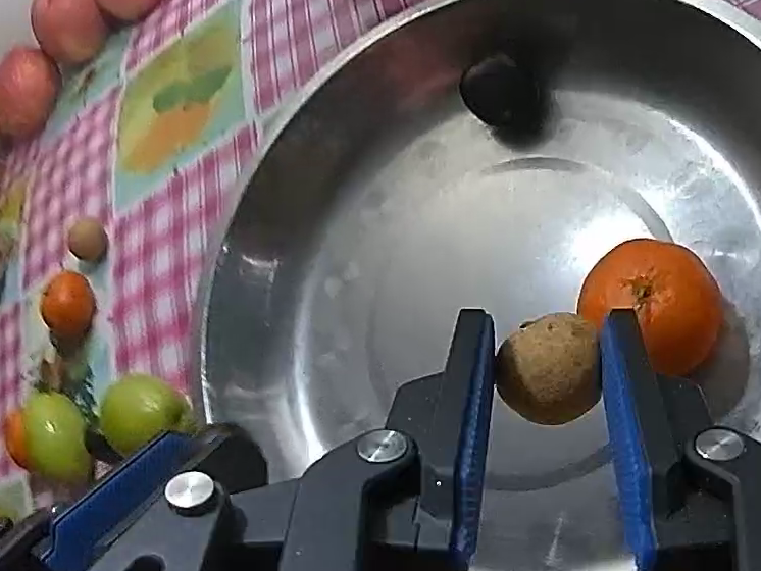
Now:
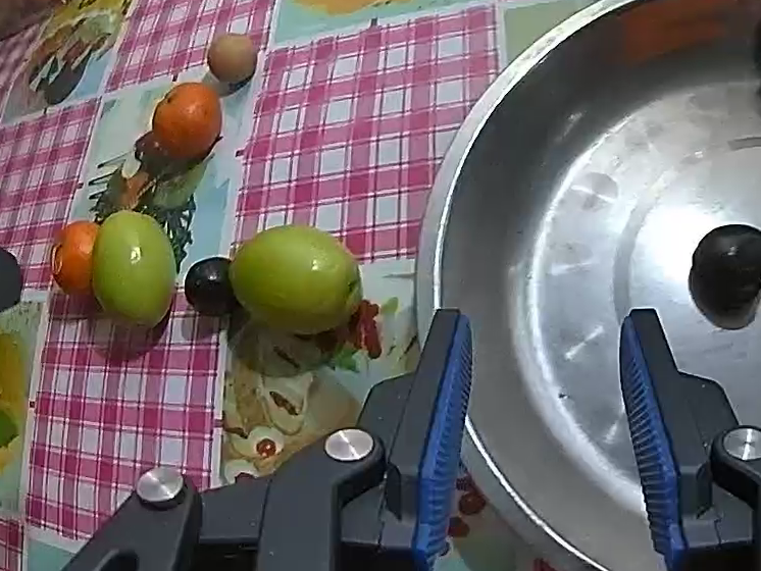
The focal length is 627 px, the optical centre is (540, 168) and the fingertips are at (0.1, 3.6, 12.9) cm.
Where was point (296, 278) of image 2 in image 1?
[133, 420]
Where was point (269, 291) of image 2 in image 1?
[121, 435]
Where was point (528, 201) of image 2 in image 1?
[283, 304]
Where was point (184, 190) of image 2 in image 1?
[83, 361]
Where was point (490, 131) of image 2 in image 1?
[230, 253]
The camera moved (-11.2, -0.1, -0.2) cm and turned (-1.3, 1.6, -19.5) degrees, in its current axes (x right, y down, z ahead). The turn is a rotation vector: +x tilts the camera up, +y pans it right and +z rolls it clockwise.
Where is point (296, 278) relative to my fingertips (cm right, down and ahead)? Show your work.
In image 1: (133, 420)
Lens distortion: too large to triangulate
Depth by eye ≈ 19.7 cm
Right of the camera ≈ -8.2 cm
Down from the camera ≈ 3.7 cm
From the fingertips = (right, down, depth) - fingertips = (-8.2, 3.7, 19.7) - (0.1, 3.6, 12.9) = (-8.3, 0.1, 6.8) cm
Is that point where the fingertips would close? no
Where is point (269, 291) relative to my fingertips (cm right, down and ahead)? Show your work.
In image 1: (121, 435)
Lens distortion: too large to triangulate
Depth by eye ≈ 19.8 cm
Right of the camera ≈ -9.3 cm
Down from the camera ≈ 4.2 cm
From the fingertips = (right, down, depth) - fingertips = (-9.3, 4.2, 19.8) - (0.1, 3.6, 12.9) = (-9.4, 0.6, 6.9) cm
Is that point where the fingertips would close? no
